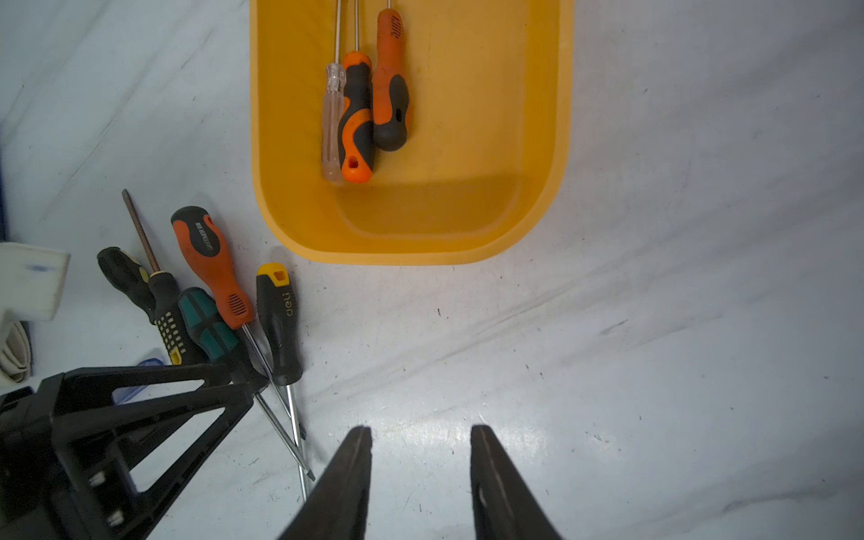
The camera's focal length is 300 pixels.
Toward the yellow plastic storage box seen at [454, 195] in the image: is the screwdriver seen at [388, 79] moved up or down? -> down
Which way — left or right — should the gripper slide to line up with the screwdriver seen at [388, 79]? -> left
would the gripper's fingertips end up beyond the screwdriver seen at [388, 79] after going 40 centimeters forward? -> yes
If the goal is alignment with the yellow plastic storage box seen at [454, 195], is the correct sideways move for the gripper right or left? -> right
